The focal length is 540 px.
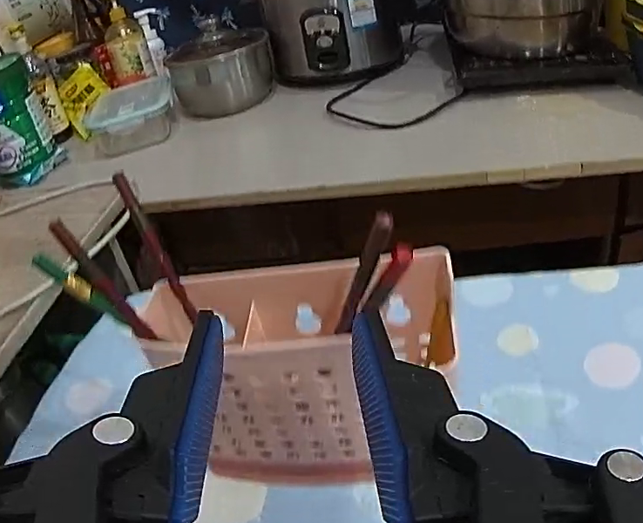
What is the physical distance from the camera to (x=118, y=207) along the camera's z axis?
25.37 inches

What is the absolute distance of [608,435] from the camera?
0.333 metres

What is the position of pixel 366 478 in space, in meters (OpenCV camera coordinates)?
(0.033, 0.153, 0.358)

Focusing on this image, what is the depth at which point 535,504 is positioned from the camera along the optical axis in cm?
6.5

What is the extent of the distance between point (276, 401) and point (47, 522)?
0.257 meters

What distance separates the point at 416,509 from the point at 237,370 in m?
0.238

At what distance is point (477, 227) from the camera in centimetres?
75.1

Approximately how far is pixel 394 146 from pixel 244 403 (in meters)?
0.443

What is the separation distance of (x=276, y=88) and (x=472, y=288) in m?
0.596

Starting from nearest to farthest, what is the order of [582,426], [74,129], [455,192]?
[582,426]
[455,192]
[74,129]

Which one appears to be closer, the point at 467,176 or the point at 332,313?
the point at 332,313

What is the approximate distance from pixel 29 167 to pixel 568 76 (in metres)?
0.860

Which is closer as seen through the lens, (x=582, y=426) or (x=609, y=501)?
(x=609, y=501)

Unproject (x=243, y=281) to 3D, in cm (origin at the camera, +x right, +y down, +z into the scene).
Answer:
(-4.9, 1.3, 33.9)

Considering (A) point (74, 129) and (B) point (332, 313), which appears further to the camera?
(A) point (74, 129)

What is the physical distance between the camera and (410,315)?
34.4 centimetres

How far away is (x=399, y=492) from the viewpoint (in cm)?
7.4

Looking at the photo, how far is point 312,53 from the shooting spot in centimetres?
83.1

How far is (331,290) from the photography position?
0.338 meters

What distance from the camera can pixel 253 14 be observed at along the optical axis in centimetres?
111.3

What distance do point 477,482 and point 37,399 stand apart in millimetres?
708

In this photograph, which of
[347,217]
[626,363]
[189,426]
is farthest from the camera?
[347,217]

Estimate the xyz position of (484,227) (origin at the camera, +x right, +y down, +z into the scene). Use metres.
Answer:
(0.234, -0.045, 0.747)
